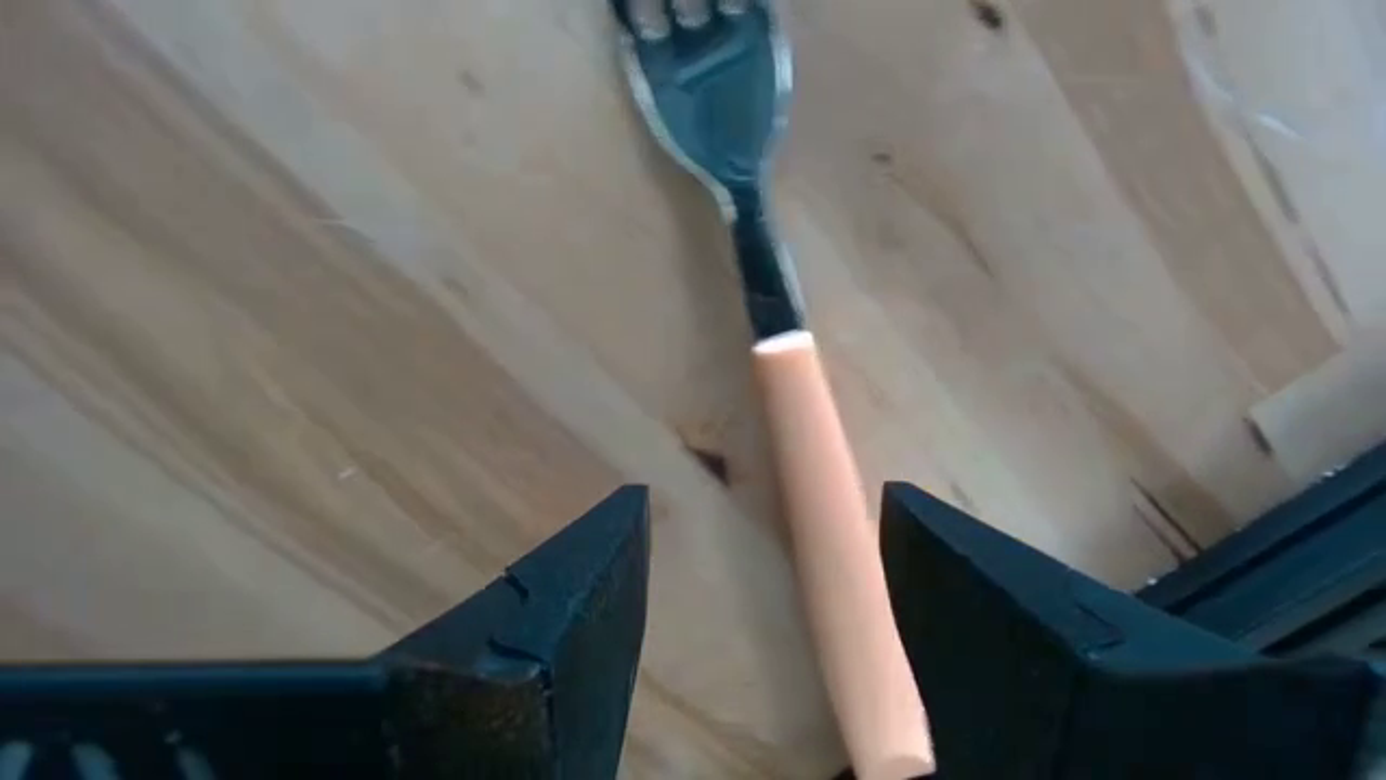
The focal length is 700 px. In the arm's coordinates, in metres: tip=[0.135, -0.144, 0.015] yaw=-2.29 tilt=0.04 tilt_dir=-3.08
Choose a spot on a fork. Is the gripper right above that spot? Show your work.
Fork: at (785, 391)
Going straight down, the gripper lands at: (757, 432)
Gap right in the picture ≈ 0.005 m
Gap up in the picture ≈ 0.010 m
Picture right, in the arm's axes = (cos(yaw), sin(yaw)) = (cos(-2.29), sin(-2.29)) = (-0.659, -0.752)
Picture up, in the arm's axes = (-sin(yaw), cos(yaw)) = (0.752, -0.659)
Move = gap right · picture right + gap up · picture up = 0.005 · (-0.659, -0.752) + 0.010 · (0.752, -0.659) = (0.004, -0.010) m
Target = tip + move = (0.135, -0.144) + (0.004, -0.010) = (0.139, -0.154) m
Distance to move = √(0.004² + (-0.010)²) = 0.011 m
Lined up (within 0.02 m)? 0.011 < 0.02, so yes
